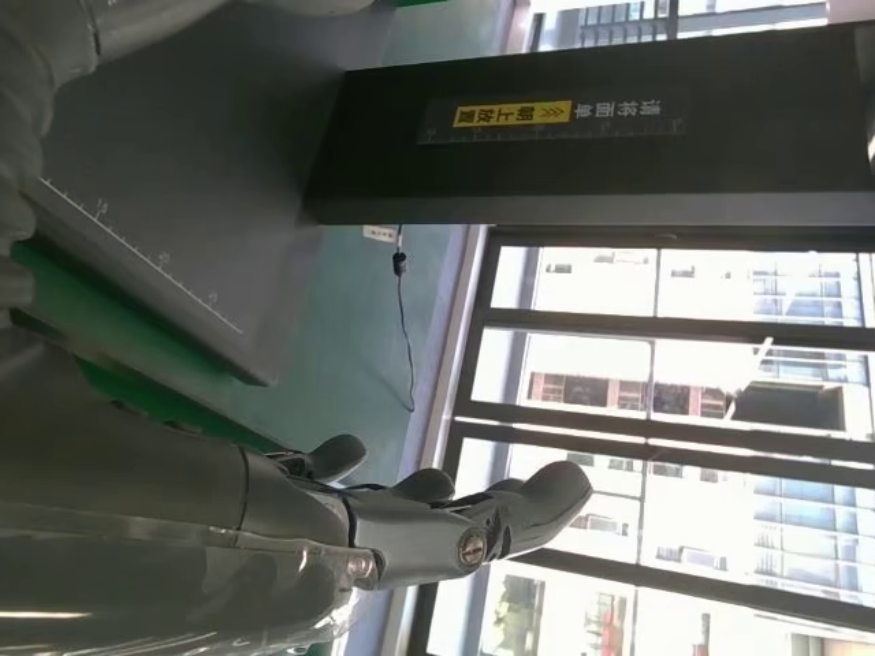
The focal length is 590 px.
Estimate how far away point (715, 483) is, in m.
2.624
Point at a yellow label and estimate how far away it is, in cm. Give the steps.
Position in the image: (518, 112)
Endpoints: (454, 117), (570, 111)
Span in pixels = sqrt((570 - 454)^2 + (117 - 111)^2) = 116 px
Actual span: about 9.2 cm
Depth = focal length * actual span / span in pixels = 590 * 9.2 / 116 = 46.8 cm
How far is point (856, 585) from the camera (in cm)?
226.8
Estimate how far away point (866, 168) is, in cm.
35.4
